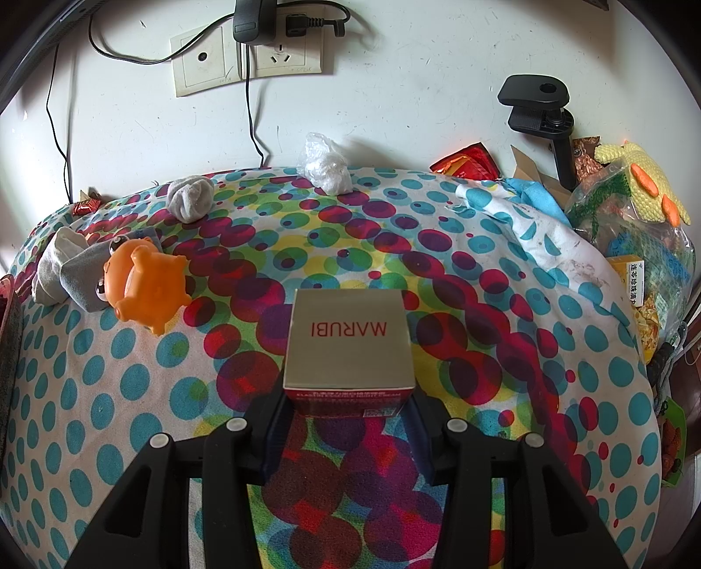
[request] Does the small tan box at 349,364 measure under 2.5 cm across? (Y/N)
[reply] N
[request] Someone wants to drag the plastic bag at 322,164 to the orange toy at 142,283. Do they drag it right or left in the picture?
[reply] left
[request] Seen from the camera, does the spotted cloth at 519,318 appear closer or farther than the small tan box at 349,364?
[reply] farther
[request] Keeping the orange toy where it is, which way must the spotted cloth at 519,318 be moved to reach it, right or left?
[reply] left
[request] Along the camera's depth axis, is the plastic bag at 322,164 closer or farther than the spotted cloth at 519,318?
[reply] farther
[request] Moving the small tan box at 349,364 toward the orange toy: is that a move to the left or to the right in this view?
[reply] left
